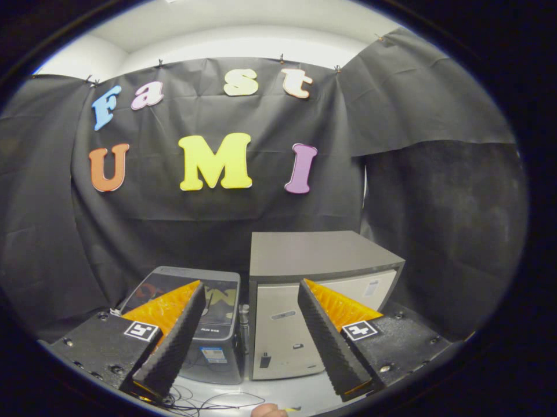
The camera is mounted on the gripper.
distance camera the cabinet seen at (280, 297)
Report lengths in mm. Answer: 329 mm.
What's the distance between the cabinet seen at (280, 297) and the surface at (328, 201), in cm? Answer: 66.4 cm.
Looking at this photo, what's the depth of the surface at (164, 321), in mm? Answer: 70 mm.
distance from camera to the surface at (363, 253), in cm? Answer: 42.3 cm.
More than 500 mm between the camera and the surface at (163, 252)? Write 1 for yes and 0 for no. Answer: 1
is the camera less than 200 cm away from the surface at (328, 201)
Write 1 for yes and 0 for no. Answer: 1
